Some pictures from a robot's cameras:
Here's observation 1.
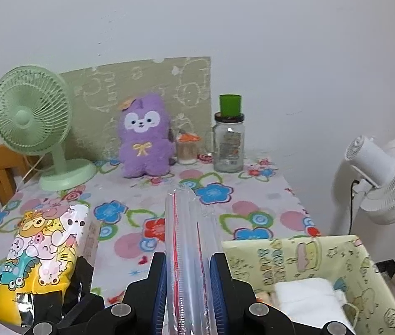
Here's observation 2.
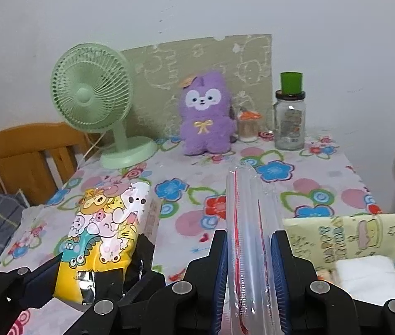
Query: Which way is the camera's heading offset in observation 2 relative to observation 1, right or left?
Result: left
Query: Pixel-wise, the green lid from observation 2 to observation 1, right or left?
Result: left
